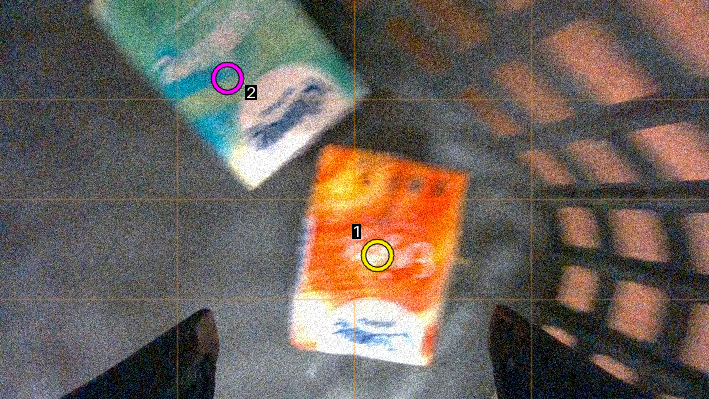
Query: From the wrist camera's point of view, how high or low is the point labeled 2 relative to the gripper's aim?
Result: up 57 mm
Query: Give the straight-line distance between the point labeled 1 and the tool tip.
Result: approximately 35 mm
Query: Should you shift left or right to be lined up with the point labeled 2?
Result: left
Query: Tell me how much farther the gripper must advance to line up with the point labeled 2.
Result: approximately 46 mm
